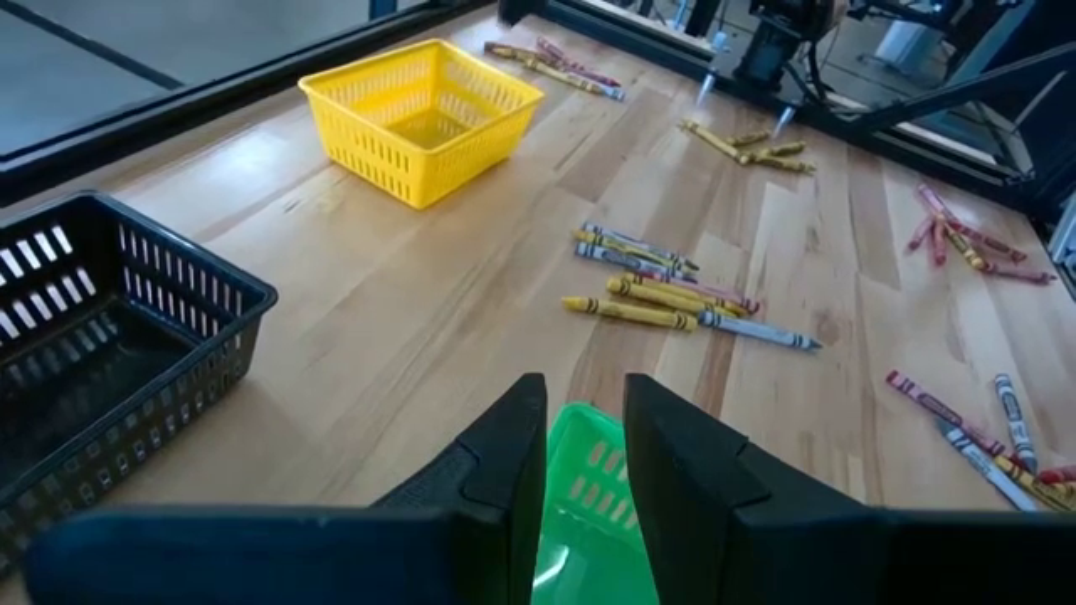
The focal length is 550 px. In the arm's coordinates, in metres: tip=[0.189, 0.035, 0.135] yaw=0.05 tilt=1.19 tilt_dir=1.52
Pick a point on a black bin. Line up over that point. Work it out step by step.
Black bin: pixel (131, 313)
Going straight down, the gripper lands: below the image
Gap right in the image ≈ -0.187 m
Gap up in the image ≈ 0.126 m
Image right, in the arm's axes = (cos(yaw), sin(yaw)) = (cos(0.05), sin(0.05)) = (0.999, 0.050)
Image up, in the arm's axes = (-sin(yaw), cos(yaw)) = (-0.050, 0.999)
Move = gap right × image right + gap up × image up = -0.187 × (0.999, 0.050) + 0.126 × (-0.050, 0.999) = (-0.193, 0.117) m
New position = tip + move = (0.189, 0.035) + (-0.193, 0.117) = (-0.004, 0.152) m
Length of the move = √((-0.193)² + 0.117²) = 0.226 m
Already lined up (within 0.02 m)? 0.226 ≥ 0.02, so no
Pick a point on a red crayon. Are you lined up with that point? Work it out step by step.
Red crayon: pixel (898, 380)
Going straight down, the gripper lands: below the image
Gap right in the image ≈ 0.276 m
Gap up in the image ≈ 0.172 m
Image right, in the arm's axes = (cos(yaw), sin(yaw)) = (cos(0.05), sin(0.05)) = (0.999, 0.050)
Image up, in the arm's axes = (-sin(yaw), cos(yaw)) = (-0.050, 0.999)
Move = gap right × image right + gap up × image up = 0.276 × (0.999, 0.050) + 0.172 × (-0.050, 0.999) = (0.267, 0.186) m
New position = tip + move = (0.189, 0.035) + (0.267, 0.186) = (0.456, 0.221) m
Length of the move = √(0.267² + 0.186²) = 0.325 m
Lined up (within 0.02 m)? 0.325 ≥ 0.02, so no
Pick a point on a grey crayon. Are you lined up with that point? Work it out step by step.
Grey crayon: pixel (1002, 384)
Going straight down, the gripper lands: below the image
Gap right in the image ≈ 0.372 m
Gap up in the image ≈ 0.187 m
Image right, in the arm's axes = (cos(yaw), sin(yaw)) = (cos(0.05), sin(0.05)) = (0.999, 0.050)
Image up, in the arm's axes = (-sin(yaw), cos(yaw)) = (-0.050, 0.999)
Move = gap right × image right + gap up × image up = 0.372 × (0.999, 0.050) + 0.187 × (-0.050, 0.999) = (0.362, 0.205) m
New position = tip + move = (0.189, 0.035) + (0.362, 0.205) = (0.551, 0.240) m
Length of the move = √(0.362² + 0.205²) = 0.416 m
Lined up (within 0.02 m)? 0.416 ≥ 0.02, so no
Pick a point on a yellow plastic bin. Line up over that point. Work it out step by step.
Yellow plastic bin: pixel (424, 115)
Going straight down, the gripper lands: below the image
Gap right in the image ≈ -0.085 m
Gap up in the image ≈ 0.388 m
Image right, in the arm's axes = (cos(yaw), sin(yaw)) = (cos(0.05), sin(0.05)) = (0.999, 0.050)
Image up, in the arm's axes = (-sin(yaw), cos(yaw)) = (-0.050, 0.999)
Move = gap right × image right + gap up × image up = -0.085 × (0.999, 0.050) + 0.388 × (-0.050, 0.999) = (-0.104, 0.383) m
New position = tip + move = (0.189, 0.035) + (-0.104, 0.383) = (0.085, 0.418) m
Length of the move = √((-0.104)² + 0.383²) = 0.397 m
Already lined up (within 0.02 m)? 0.397 ≥ 0.02, so no
